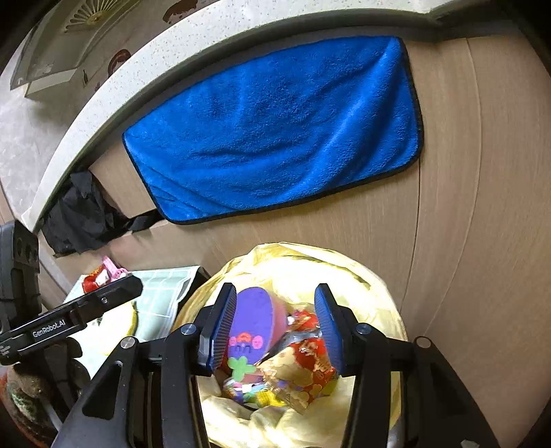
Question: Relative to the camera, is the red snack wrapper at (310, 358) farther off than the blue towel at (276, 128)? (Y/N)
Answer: N.

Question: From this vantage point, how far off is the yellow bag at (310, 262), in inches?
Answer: 10.1 in.

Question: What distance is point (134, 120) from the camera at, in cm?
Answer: 20.8 cm.

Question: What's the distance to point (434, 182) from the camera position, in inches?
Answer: 8.0 in.

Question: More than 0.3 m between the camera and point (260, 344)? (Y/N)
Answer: N.

